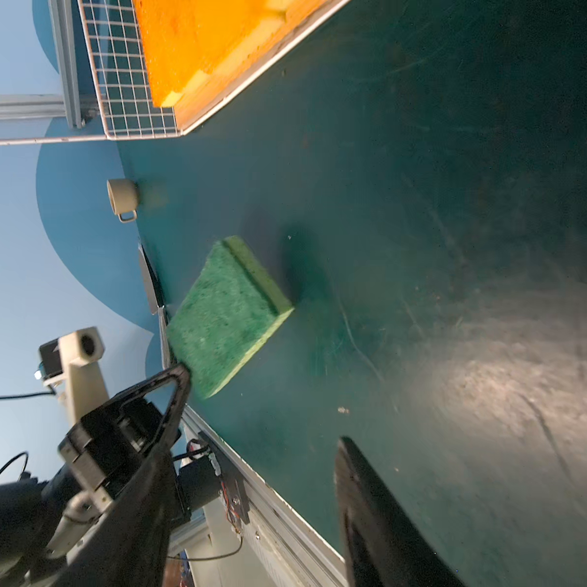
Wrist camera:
How far ahead of the fingertips is the green sponge near <236, 306>, measured along the gripper's pointing direction? -> 0.148 m
I need to line up with the green sponge near <236, 306>. How far sideways? -> left 0.008 m
